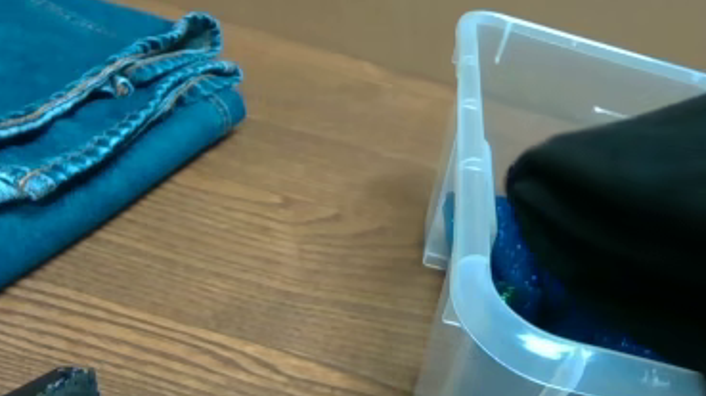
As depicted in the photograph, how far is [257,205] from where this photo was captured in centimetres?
39.5

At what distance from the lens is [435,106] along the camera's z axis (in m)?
0.565

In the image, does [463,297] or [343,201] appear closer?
[463,297]

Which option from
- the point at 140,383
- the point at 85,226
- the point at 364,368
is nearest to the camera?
the point at 140,383

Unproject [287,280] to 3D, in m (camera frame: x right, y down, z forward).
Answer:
(-0.035, 0.045, 0.346)

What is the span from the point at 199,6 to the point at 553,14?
34.9cm

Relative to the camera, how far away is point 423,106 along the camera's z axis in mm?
560

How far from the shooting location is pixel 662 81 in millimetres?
366

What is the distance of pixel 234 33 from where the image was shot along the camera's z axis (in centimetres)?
60.5

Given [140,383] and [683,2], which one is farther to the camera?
[683,2]

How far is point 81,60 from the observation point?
0.414 metres

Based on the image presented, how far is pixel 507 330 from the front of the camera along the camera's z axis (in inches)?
6.24

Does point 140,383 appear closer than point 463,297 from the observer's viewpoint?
No

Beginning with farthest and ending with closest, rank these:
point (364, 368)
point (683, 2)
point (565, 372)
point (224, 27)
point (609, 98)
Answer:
1. point (224, 27)
2. point (683, 2)
3. point (609, 98)
4. point (364, 368)
5. point (565, 372)

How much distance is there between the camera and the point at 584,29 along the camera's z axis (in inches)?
22.45

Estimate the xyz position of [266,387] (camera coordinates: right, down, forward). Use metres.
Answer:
(-0.038, 0.086, 0.287)

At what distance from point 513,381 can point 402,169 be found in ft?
1.029

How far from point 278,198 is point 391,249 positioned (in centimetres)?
8.1

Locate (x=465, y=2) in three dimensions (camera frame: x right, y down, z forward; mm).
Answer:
(107, -184, 577)

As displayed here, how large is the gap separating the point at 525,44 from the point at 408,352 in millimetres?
195

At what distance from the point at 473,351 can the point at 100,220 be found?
0.247 meters

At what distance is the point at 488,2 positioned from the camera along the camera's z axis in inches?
22.55

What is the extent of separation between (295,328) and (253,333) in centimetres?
2.1
